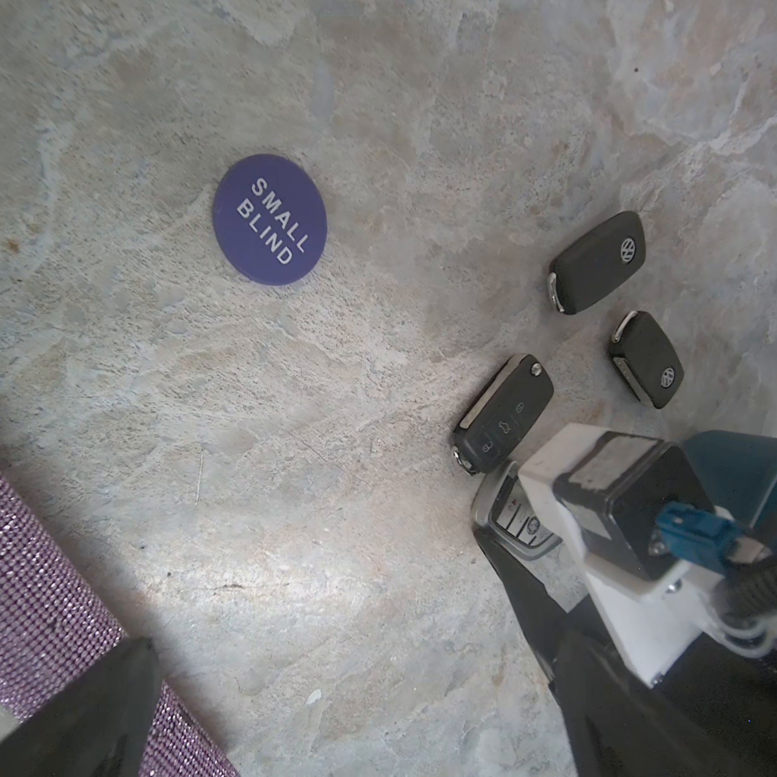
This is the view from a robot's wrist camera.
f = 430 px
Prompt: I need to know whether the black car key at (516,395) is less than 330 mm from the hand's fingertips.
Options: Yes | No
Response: Yes

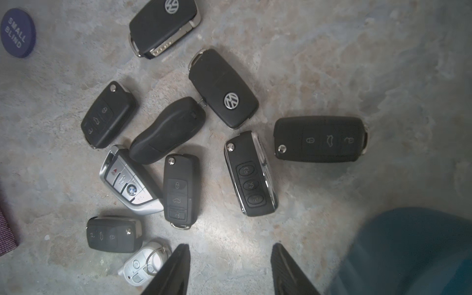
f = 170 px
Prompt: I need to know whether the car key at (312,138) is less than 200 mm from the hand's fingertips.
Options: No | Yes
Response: Yes

